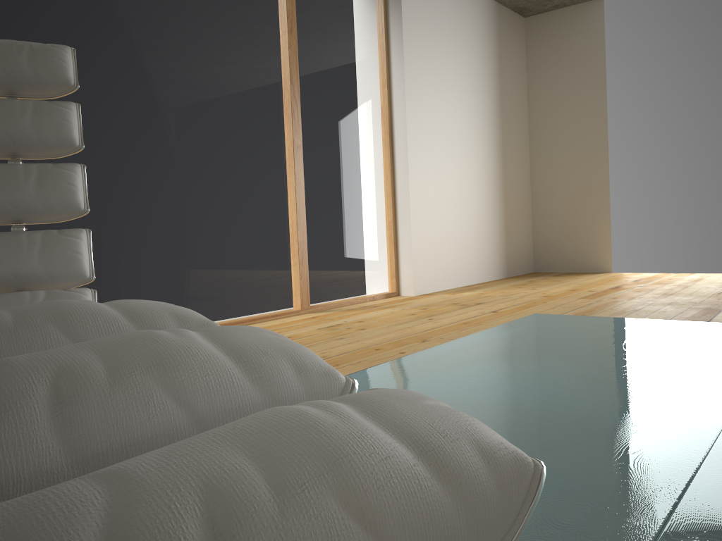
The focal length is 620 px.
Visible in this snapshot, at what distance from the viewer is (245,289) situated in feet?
11.2

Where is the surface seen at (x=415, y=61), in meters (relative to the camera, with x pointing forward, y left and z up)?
(4.49, -0.39, 1.37)

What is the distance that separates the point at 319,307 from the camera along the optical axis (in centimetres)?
384

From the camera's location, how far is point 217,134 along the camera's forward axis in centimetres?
327

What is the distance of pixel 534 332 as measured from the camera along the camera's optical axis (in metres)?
2.77

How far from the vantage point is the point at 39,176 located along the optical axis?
1.35 meters

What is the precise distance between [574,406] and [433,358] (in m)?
0.73

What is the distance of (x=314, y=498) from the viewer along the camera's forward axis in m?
0.26

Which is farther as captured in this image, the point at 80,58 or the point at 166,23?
the point at 166,23

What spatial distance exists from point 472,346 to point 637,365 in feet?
2.13

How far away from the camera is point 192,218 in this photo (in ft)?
10.3

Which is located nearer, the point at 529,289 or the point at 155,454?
the point at 155,454

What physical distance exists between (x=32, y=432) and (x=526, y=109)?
6112mm

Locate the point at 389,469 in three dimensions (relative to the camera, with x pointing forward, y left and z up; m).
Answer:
(0.29, -0.01, -0.10)

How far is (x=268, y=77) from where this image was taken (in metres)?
3.57

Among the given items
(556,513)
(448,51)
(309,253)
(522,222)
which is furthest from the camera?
(522,222)

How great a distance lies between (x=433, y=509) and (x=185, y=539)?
0.41ft

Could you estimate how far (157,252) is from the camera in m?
2.98

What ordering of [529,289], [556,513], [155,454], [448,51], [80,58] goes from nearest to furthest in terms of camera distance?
1. [155,454]
2. [556,513]
3. [80,58]
4. [529,289]
5. [448,51]

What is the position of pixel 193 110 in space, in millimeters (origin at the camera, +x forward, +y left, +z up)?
(3158, 846, 712)

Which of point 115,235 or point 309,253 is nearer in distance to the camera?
point 115,235

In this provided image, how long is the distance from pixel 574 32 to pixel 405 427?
6.09 m

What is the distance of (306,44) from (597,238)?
10.9 ft
